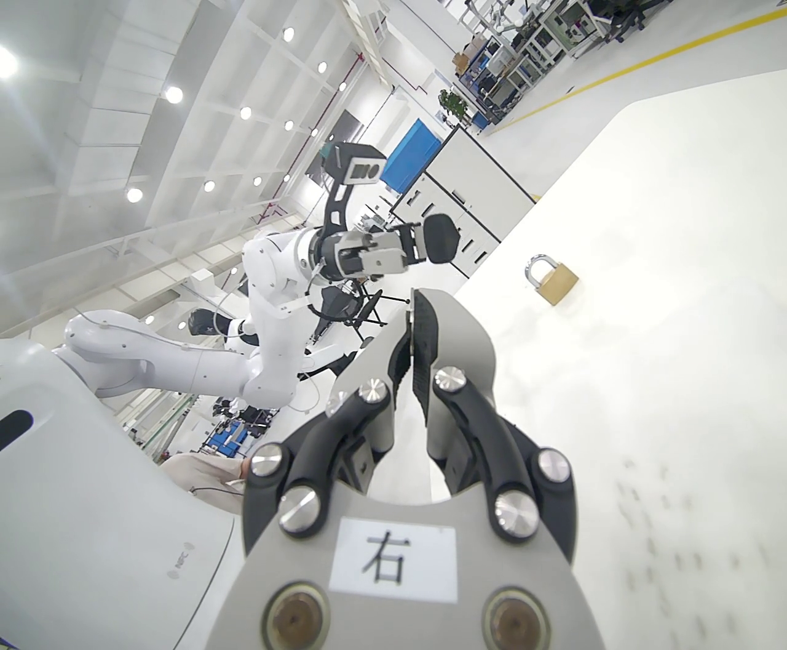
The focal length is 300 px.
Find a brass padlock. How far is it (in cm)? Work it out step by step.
Pixel: (558, 280)
Edge pixels: (536, 289), (561, 263)
Apparent span = √((561 − 536)² + (289 − 263)²) = 36 px
Actual span ≈ 4.1 cm
Distance = focal length × actual span ÷ apparent span = 300 × 4.1 ÷ 36 = 34.2 cm
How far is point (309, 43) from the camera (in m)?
4.431
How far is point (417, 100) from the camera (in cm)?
549.8
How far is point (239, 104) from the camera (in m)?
4.125
